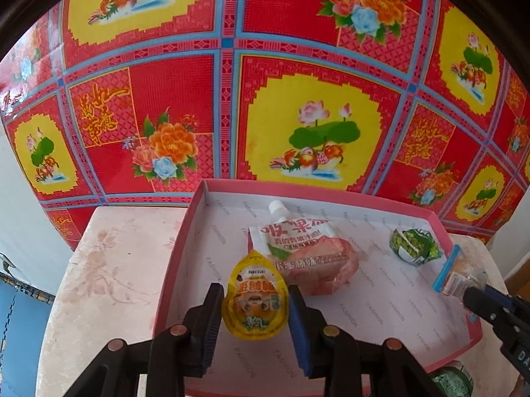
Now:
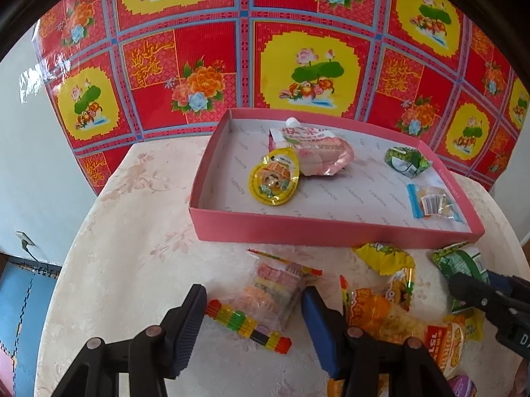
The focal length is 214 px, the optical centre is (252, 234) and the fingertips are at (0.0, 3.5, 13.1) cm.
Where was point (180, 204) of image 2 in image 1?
[145, 328]
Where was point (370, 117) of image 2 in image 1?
[381, 189]
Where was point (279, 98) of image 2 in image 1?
[270, 167]
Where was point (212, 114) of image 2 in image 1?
[184, 183]
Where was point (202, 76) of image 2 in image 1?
[167, 136]
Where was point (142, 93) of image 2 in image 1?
[97, 153]
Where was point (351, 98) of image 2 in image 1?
[363, 169]
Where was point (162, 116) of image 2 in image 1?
[124, 181]
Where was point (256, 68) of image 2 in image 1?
[241, 127]
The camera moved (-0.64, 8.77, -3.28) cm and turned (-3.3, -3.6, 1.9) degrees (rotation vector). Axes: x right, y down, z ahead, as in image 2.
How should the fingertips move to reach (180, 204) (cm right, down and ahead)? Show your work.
Same point in image 1: (145, 328)
Lens distortion: too large to triangulate
Depth by eye ≈ 16.9 cm
Right of the camera ≈ -5.9 cm
Down from the camera ≈ -2.6 cm
Offset = (right, down, depth) - fingertips = (-5.9, -2.6, 16.9) - (0.0, 3.5, 13.1) = (-5.9, -6.1, 3.8) cm
Between the fingers? no
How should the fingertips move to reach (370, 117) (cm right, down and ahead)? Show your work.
Same point in image 1: (381, 189)
Lens distortion: too large to triangulate
Depth by eye ≈ 21.1 cm
Right of the camera ≈ 15.1 cm
Down from the camera ≈ -15.0 cm
Offset = (right, down, depth) - fingertips = (15.1, -15.0, 21.1) - (0.0, 3.5, 13.1) = (15.1, -18.5, 8.0) cm
Between the fingers? no
